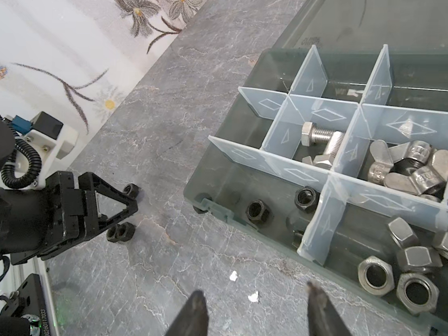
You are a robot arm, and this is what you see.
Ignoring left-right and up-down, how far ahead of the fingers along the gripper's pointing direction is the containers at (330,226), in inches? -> around 4.5 inches
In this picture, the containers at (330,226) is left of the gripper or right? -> right
